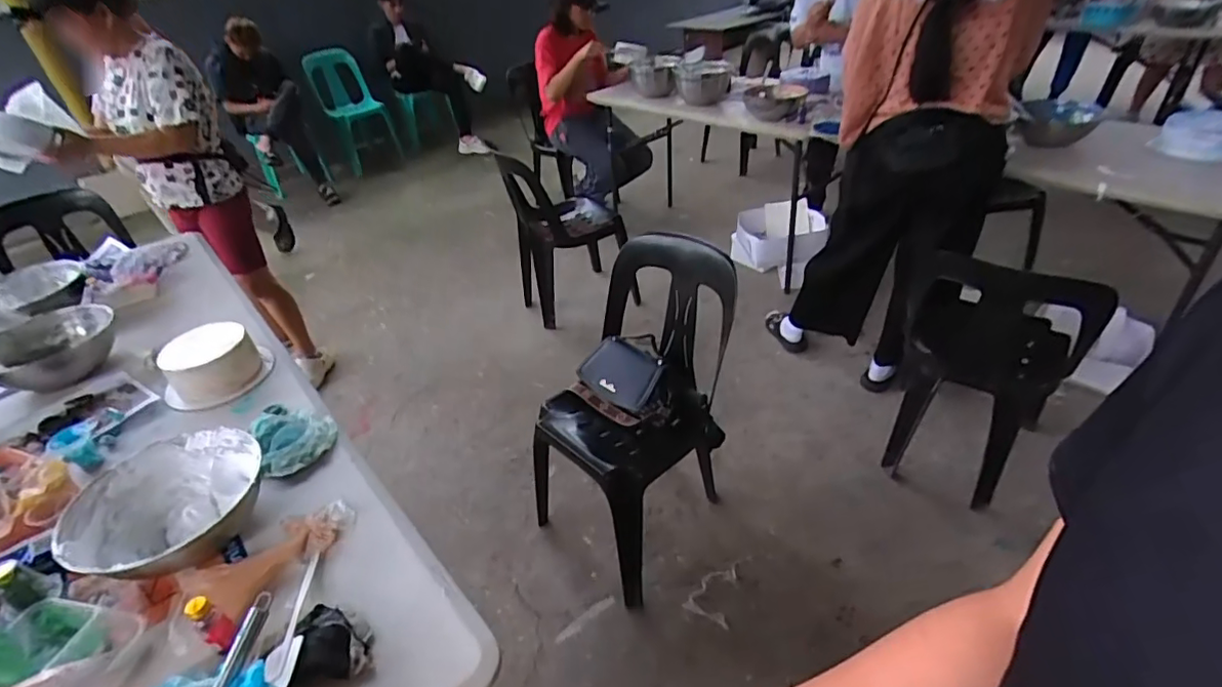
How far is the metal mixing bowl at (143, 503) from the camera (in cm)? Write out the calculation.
Endpoints: (50, 538), (261, 479)
Real span ≈ 30.6 cm
Span in pixels = √((261 − 50)² + (538 − 479)²) = 219 px
Focal length ≈ 590 px
Depth = focal length × real span / span in pixels = 590 × 30.6 / 219 = 82.4 cm
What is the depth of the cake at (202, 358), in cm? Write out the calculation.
Endpoints: (168, 386), (250, 337)
Real span ≈ 18.2 cm
Span in pixels = √((250 − 168)² + (386 − 337)²) = 96 px
Depth = focal length × real span / span in pixels = 590 × 18.2 / 96 = 111.9 cm
